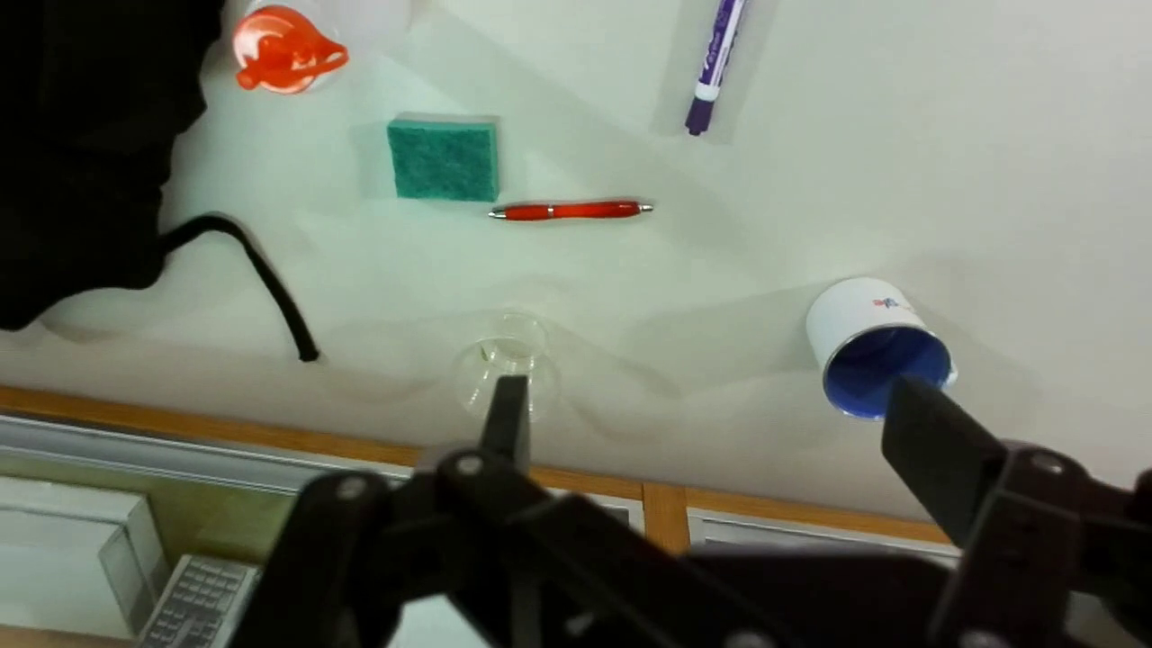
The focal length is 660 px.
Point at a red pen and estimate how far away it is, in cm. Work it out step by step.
Location: (572, 211)
Edge pixels: (488, 214), (652, 207)
Apparent size = √((652 - 488)² + (214 - 207)²) = 164 px
True size ≈ 13.7 cm
Distance = focal length × true size / apparent size = 660 × 13.7 / 164 = 55.1 cm
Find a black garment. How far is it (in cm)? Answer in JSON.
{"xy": [80, 161], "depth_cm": 49.1}
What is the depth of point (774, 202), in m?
0.54
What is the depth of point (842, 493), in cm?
72.2
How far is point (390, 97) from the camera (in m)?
0.51
